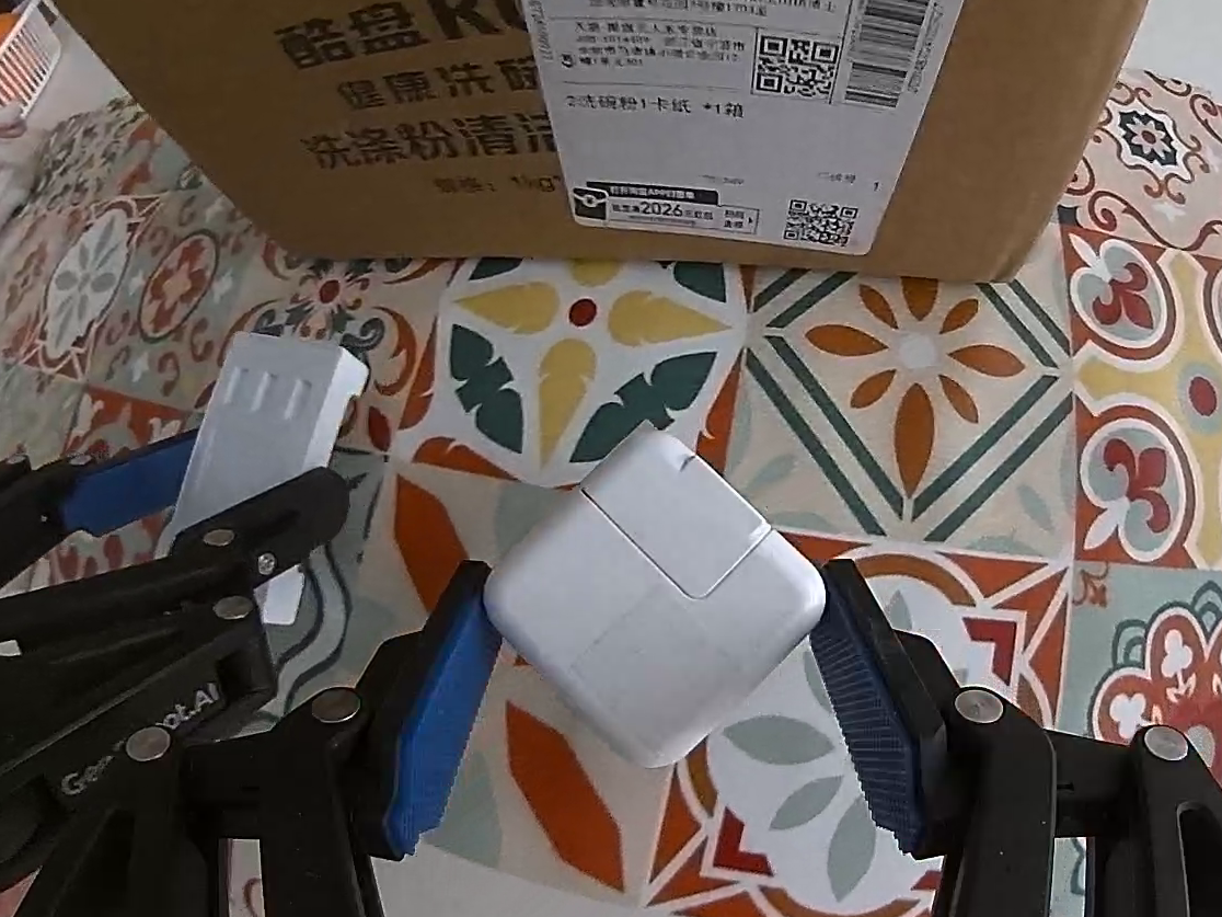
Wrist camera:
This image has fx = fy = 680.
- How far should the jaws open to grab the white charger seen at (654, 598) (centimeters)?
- 4.2 centimetres
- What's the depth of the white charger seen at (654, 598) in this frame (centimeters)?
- 10.2 centimetres
